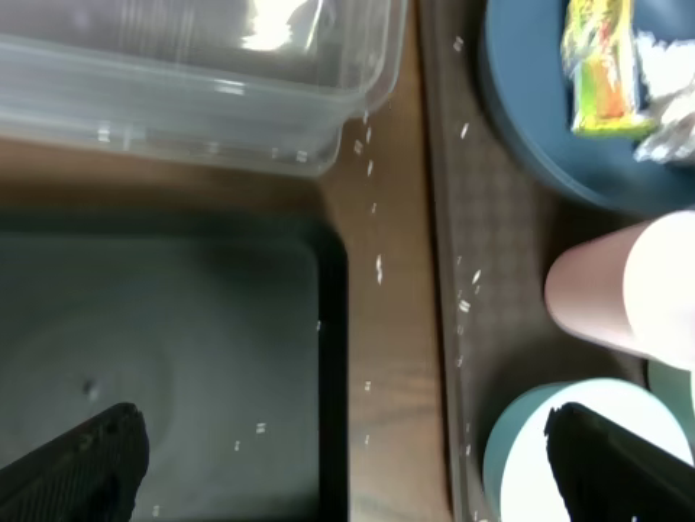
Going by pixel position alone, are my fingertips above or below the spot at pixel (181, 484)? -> Above
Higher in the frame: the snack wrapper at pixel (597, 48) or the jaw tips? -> The snack wrapper at pixel (597, 48)
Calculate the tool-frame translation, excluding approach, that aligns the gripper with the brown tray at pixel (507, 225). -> Right by 10.5 cm, then down by 4.1 cm
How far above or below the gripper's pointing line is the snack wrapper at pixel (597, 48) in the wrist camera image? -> Up by 6.3 cm
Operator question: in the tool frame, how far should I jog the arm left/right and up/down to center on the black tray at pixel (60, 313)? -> Left by 15.3 cm, then down by 6.3 cm
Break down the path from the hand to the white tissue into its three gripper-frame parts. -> Right by 22.6 cm, then up by 3.8 cm, then forward by 24.9 cm
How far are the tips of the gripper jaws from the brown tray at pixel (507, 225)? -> 24.2 cm
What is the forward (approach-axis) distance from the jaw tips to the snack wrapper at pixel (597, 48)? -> 26.4 cm
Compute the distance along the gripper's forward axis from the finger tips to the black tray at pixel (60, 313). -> 14.2 cm
